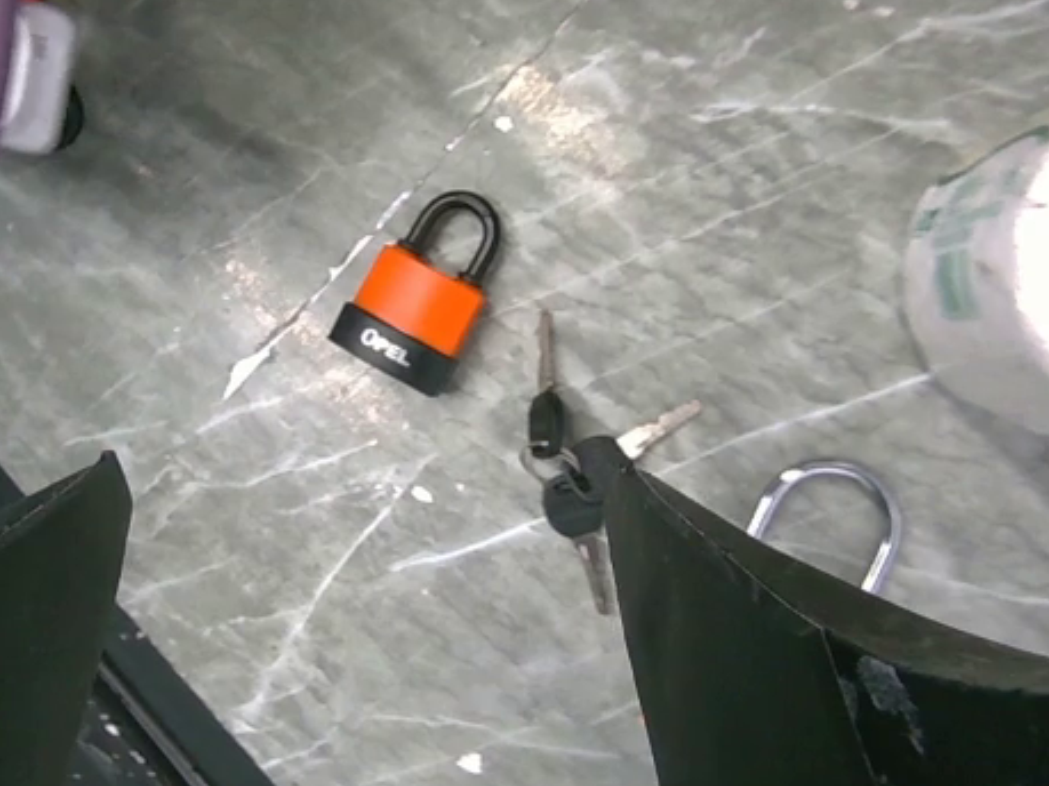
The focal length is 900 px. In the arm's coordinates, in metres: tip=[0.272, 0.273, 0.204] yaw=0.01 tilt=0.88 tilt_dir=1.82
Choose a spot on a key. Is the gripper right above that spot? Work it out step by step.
Key: pixel (547, 410)
Going straight down, the gripper lands at: (529, 410)
Gap right in the picture ~ 0.006 m
Gap up in the picture ~ 0.001 m
Picture right, in the arm's axes = (cos(yaw), sin(yaw)) = (cos(0.01), sin(0.01)) = (1.000, 0.010)
Picture up, in the arm's axes = (-sin(yaw), cos(yaw)) = (-0.010, 1.000)
Move = gap right * picture right + gap up * picture up = 0.006 * (1.000, 0.010) + 0.001 * (-0.010, 1.000) = (0.006, 0.001) m
Target = tip + move = (0.272, 0.273) + (0.006, 0.001) = (0.278, 0.274) m
Length of the move = sqrt(0.006**2 + 0.001**2) = 0.006 m
Lined up (within 0.02 m)? 0.006 < 0.02, so yes
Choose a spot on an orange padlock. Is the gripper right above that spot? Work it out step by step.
Orange padlock: pixel (410, 318)
Going straight down, the gripper lands at: (529, 410)
Gap right in the picture ~ -0.041 m
Gap up in the picture ~ 0.033 m
Picture right, in the arm's axes = (cos(yaw), sin(yaw)) = (cos(0.01), sin(0.01)) = (1.000, 0.010)
Picture up, in the arm's axes = (-sin(yaw), cos(yaw)) = (-0.010, 1.000)
Move = gap right * picture right + gap up * picture up = -0.041 * (1.000, 0.010) + 0.033 * (-0.010, 1.000) = (-0.041, 0.033) m
Target = tip + move = (0.272, 0.273) + (-0.041, 0.033) = (0.231, 0.306) m
Length of the move = sqrt((-0.041)**2 + 0.033**2) = 0.053 m
Lined up (within 0.02 m)? 0.053 >= 0.02, so no
